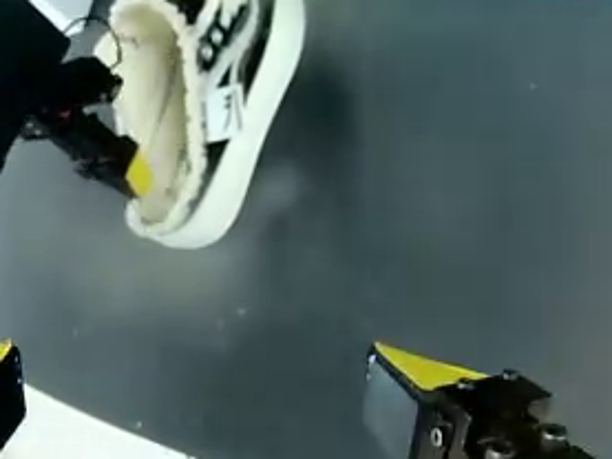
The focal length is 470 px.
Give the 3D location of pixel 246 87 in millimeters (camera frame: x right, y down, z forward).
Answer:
(-38, -96, 303)

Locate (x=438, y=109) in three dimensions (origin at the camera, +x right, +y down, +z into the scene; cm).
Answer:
(9.4, -7.9, 30.6)

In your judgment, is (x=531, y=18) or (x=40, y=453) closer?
(x=531, y=18)

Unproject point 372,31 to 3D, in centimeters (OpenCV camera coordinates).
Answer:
(5.6, -14.9, 33.5)

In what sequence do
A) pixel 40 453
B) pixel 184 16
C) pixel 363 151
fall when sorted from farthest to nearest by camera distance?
pixel 40 453 > pixel 363 151 > pixel 184 16

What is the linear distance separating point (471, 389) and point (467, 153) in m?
0.232

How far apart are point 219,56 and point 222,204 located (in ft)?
0.319

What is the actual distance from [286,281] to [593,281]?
0.202 meters

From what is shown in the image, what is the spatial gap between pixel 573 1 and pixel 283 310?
32.0 cm

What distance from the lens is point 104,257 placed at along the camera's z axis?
35.6 centimetres

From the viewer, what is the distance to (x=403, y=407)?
3.86 inches

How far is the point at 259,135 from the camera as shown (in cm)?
31.5

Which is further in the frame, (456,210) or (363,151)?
(363,151)

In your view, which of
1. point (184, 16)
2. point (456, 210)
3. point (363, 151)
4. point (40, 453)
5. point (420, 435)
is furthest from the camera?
point (40, 453)

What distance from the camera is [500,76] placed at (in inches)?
11.71

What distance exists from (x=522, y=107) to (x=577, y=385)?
0.591 feet

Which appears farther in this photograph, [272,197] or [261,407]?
[272,197]

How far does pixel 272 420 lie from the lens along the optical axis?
11.25 inches

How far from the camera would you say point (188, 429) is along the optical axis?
0.299m

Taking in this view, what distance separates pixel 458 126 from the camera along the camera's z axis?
0.299m

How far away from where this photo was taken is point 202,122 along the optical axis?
28.5 cm

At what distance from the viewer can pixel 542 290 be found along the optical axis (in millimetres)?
259
